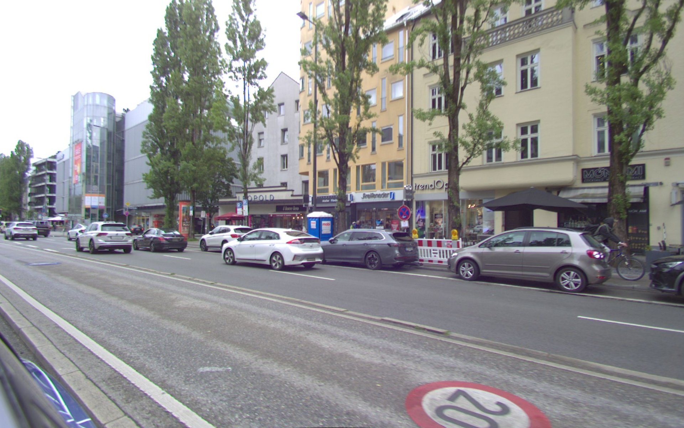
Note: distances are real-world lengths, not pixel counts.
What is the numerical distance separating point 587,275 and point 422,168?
54.3 feet

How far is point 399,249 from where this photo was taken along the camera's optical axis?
40.8 ft

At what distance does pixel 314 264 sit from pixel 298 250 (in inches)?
27.2

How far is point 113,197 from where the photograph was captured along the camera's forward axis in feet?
206

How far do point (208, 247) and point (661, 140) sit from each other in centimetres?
2359

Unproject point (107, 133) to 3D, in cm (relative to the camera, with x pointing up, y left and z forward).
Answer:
(1322, 3946, 6112)

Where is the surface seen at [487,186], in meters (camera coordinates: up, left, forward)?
(1.48, -8.74, 20.60)

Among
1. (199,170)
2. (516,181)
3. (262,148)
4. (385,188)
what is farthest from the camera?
(262,148)

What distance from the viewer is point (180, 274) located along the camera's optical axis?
1068cm

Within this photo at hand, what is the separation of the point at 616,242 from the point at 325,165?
22957 millimetres

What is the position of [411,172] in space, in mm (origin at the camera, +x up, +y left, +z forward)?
(2760, -5247, 24934)

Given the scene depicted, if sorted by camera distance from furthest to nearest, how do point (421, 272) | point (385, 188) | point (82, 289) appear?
point (385, 188), point (421, 272), point (82, 289)

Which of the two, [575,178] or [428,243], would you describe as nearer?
[428,243]

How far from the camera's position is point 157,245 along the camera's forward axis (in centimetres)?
2001

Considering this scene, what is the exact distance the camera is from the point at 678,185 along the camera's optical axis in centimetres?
1577

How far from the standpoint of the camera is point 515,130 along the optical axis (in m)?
19.6

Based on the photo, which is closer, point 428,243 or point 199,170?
point 428,243

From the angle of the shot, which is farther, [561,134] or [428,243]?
[561,134]

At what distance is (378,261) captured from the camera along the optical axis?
12.7 meters

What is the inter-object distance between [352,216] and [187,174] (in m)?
16.7

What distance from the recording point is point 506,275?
9.77 meters

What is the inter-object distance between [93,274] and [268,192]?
3173 cm

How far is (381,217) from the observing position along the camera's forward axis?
30.4m
